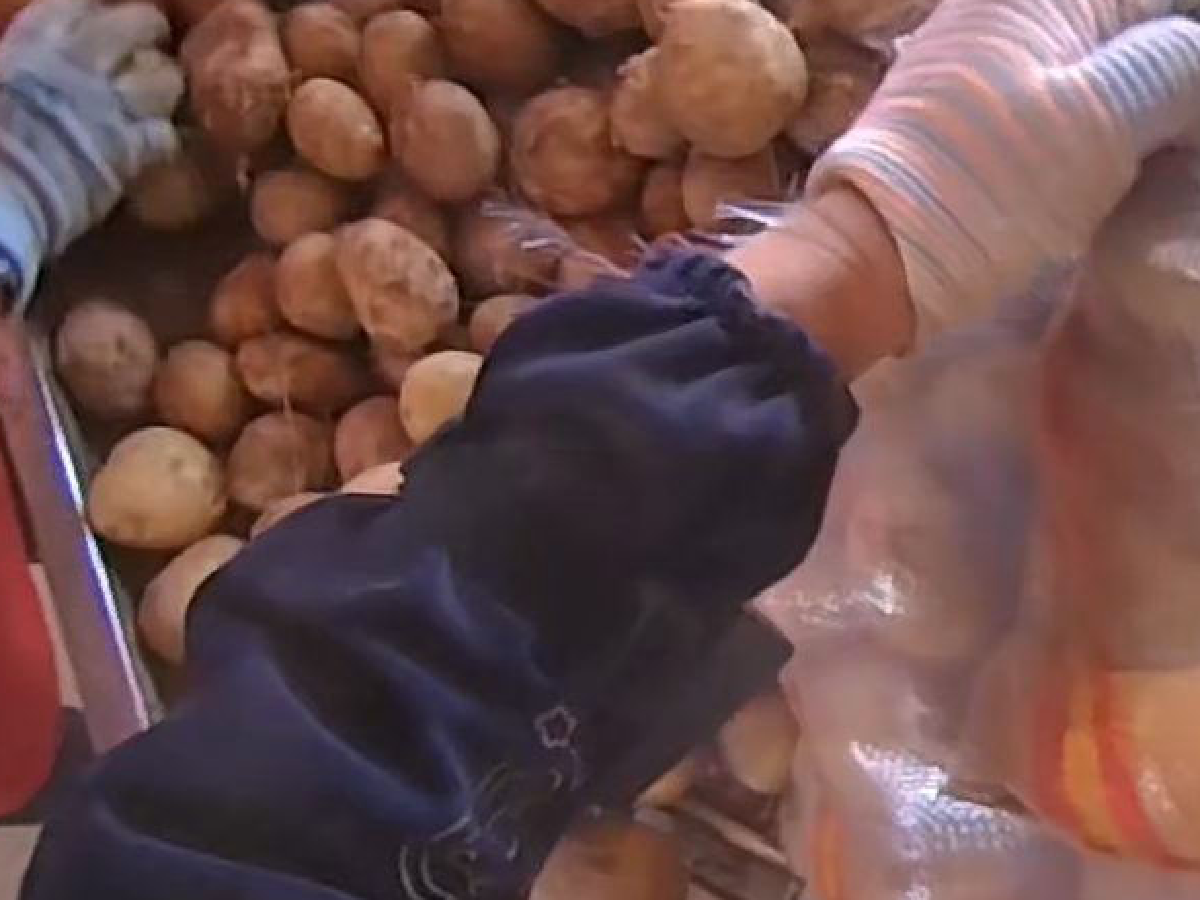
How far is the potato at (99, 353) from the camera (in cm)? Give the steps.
Edges: (106, 300), (106, 423)
Physical size ≈ 6.3 cm
Size in pixels = 423 − 300 = 123 px
Focal length ≈ 1270 px
Distance from the camera = focal length × physical size ÷ size in pixels = 1270 × 6.3 ÷ 123 = 65.0 cm
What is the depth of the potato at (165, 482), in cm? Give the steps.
Edges: (87, 489), (226, 489)
Physical size ≈ 6.7 cm
Size in pixels = 226 − 87 = 139 px
Distance from the camera = focal length × physical size ÷ size in pixels = 1270 × 6.7 ÷ 139 = 61.2 cm
